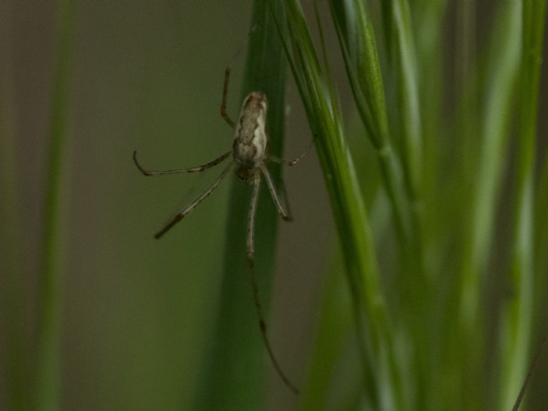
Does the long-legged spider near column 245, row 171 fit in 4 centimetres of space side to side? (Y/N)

Y

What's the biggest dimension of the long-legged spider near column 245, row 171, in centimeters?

about 3.1 centimetres

